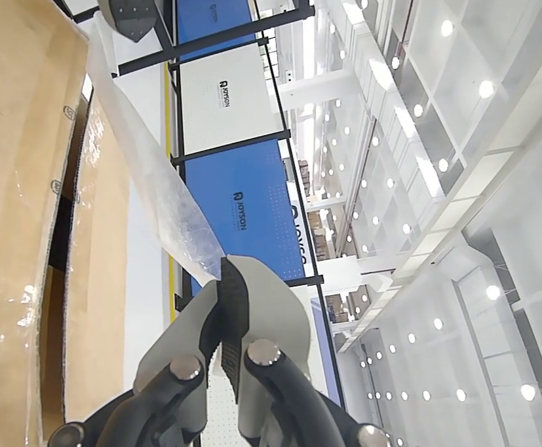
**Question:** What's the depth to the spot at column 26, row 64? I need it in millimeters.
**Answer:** about 200 mm

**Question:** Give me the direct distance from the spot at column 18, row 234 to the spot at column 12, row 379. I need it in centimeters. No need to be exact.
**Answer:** about 8 cm

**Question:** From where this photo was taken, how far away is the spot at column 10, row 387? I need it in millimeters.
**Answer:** about 128 mm

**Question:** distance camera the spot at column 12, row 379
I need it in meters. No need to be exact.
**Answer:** about 0.13 m

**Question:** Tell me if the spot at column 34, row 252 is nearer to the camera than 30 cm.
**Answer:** yes

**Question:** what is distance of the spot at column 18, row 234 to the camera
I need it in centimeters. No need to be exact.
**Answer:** about 16 cm

